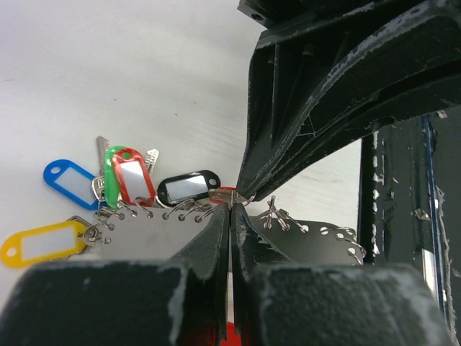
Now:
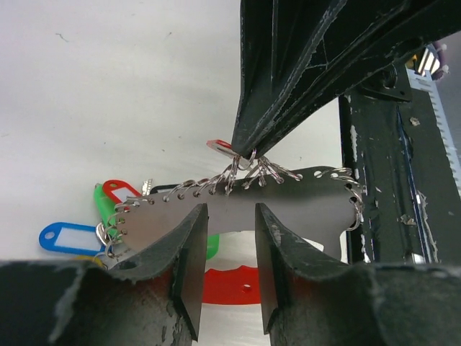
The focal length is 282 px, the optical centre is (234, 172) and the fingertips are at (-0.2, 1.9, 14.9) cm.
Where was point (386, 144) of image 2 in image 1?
[408, 134]
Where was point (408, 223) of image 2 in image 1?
[422, 218]
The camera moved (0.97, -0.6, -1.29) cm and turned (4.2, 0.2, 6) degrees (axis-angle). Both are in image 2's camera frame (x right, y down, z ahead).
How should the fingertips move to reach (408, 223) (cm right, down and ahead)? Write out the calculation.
In image 1: (422, 218)
Lens distortion: small
Corrected for the turn = (422, 218) rotated by (-4.2, -0.2, -6) degrees = (428, 219)
Shift in x = 428 − 408 = 20 px
Pixels from centre = 428 − 234 = 194 px
Depth = (focal length × move right − pixels from centre × move ahead) / shift = (282 × 0.97 − 194 × (-1.29)) / 20 = (273.54 − (-250.26)) / 20 = 523.8 / 20 = 26.2 cm
Right of the camera ≈ 16.4 cm
Down from the camera ≈ 4.8 cm
From the fingertips = (right, down, depth) − fingertips = (16.4, 4.8, 26.2) − (-0.2, 1.9, 14.9) = (16.6, 2.9, 11.3) cm
Is that point where the fingertips would close? no
